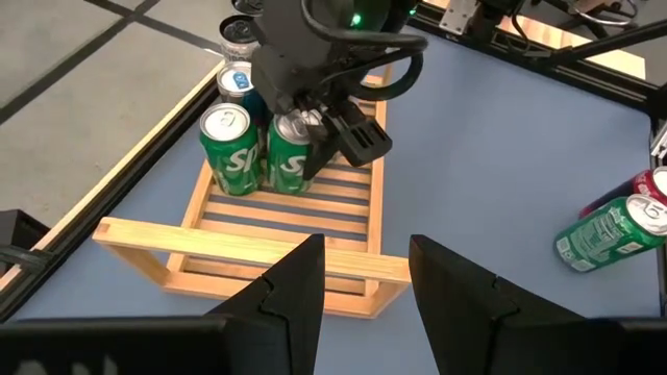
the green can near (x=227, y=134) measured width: 60 millimeters.
